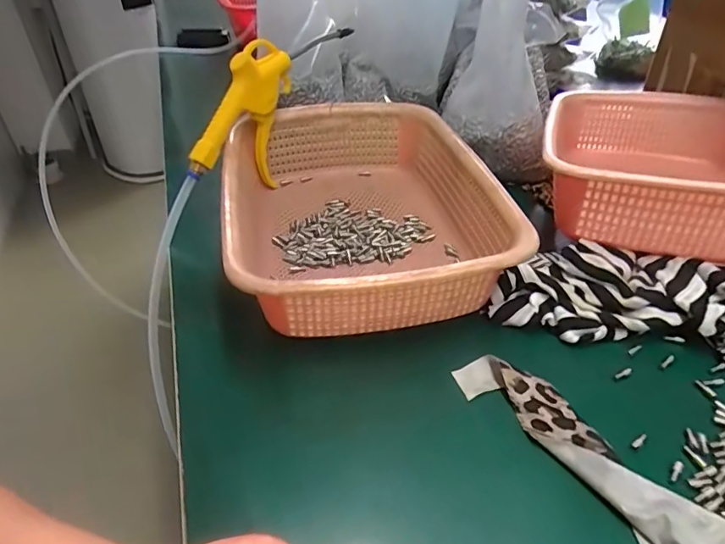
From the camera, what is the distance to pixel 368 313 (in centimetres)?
32.5

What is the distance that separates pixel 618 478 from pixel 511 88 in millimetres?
378

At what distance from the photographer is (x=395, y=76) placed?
2.057 ft

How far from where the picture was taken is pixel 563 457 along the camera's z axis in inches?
10.85

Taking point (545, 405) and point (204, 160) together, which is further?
point (204, 160)

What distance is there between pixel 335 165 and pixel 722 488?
0.433 m

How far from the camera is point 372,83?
63.8 cm

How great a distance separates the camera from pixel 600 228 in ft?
1.275

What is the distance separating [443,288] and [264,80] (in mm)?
277

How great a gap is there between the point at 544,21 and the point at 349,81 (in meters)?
0.280

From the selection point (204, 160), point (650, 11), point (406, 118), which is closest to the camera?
point (204, 160)

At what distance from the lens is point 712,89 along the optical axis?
577 millimetres

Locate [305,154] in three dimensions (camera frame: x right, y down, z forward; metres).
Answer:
(-0.063, -0.129, 0.529)

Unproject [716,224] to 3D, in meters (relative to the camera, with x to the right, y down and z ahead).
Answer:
(0.258, -0.035, 0.350)

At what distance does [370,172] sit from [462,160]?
0.475 feet

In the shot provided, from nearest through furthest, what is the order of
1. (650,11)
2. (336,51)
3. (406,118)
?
(406,118), (336,51), (650,11)

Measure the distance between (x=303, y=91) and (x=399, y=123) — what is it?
140 mm

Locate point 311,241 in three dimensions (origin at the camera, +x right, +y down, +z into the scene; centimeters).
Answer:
(-4.7, -2.8, 43.9)

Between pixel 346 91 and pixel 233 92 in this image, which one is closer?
pixel 233 92

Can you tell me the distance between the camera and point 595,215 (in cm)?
38.4

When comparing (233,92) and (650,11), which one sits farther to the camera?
(650,11)

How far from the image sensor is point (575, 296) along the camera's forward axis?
0.363 metres

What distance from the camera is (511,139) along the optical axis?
0.503m
